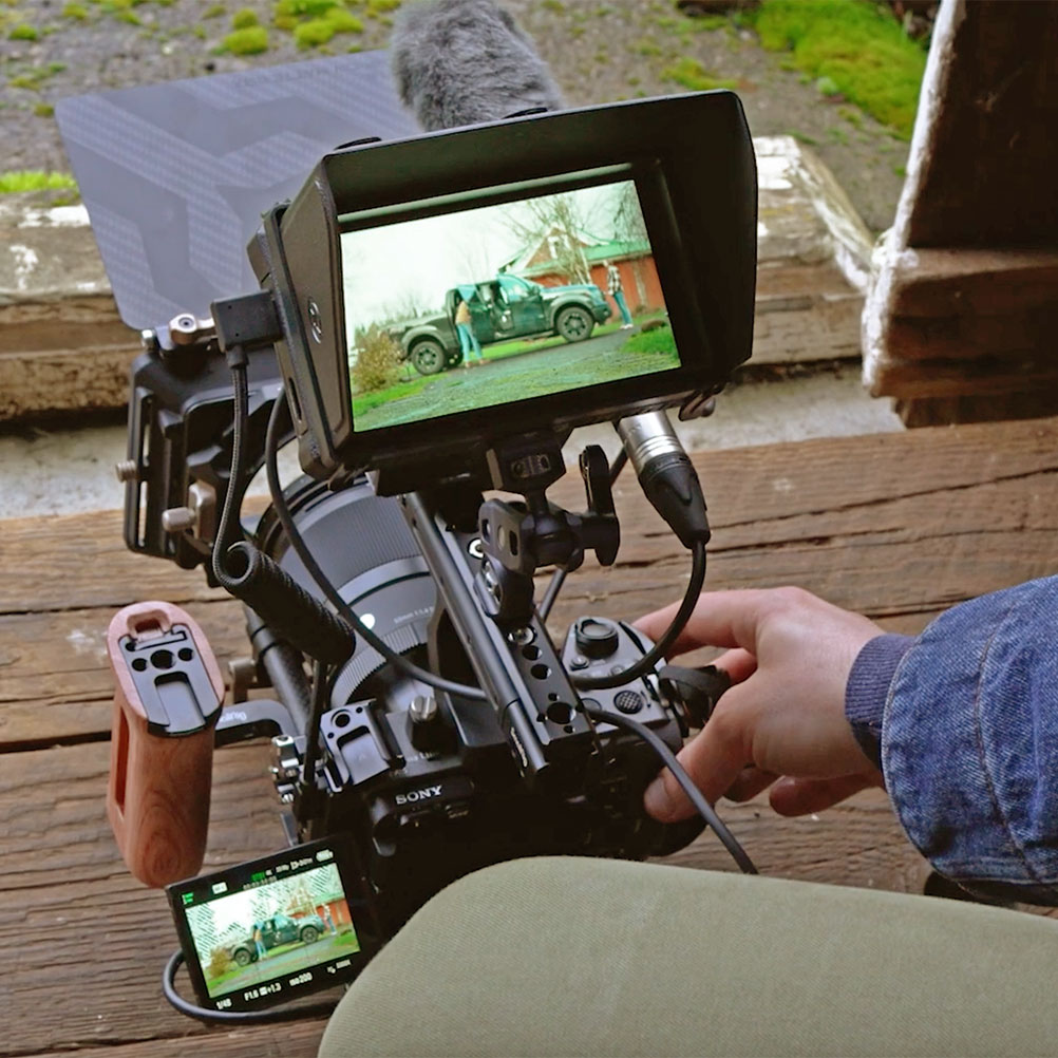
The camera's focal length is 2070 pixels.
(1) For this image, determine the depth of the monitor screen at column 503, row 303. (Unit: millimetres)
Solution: 711 millimetres from the camera.
